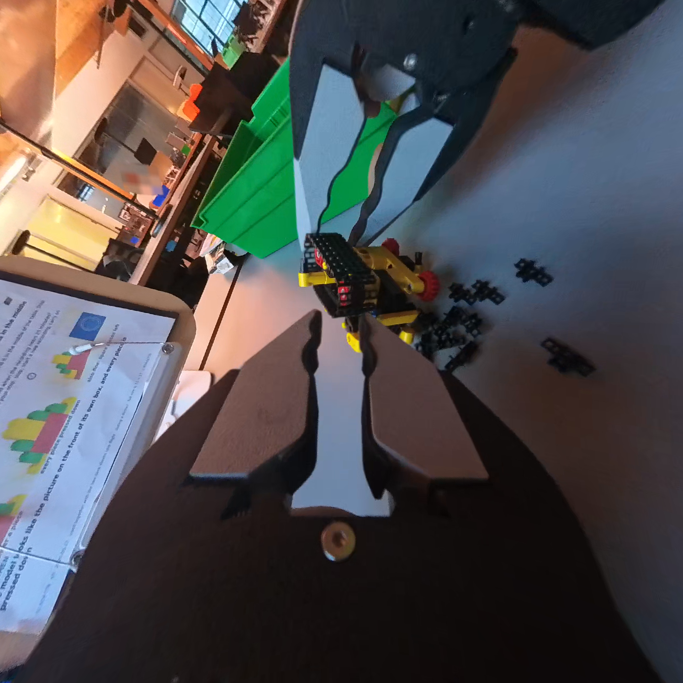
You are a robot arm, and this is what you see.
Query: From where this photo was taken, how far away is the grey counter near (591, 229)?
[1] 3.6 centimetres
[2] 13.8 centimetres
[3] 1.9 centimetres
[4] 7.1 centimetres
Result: [2] 13.8 centimetres
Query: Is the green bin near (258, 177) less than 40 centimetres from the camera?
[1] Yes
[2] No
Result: [1] Yes
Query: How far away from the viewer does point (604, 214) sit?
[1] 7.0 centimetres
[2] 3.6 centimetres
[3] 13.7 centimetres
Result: [3] 13.7 centimetres
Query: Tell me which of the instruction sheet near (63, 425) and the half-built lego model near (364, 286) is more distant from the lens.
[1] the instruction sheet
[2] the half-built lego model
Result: [1] the instruction sheet
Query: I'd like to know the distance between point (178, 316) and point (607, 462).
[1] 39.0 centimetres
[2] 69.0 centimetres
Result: [1] 39.0 centimetres
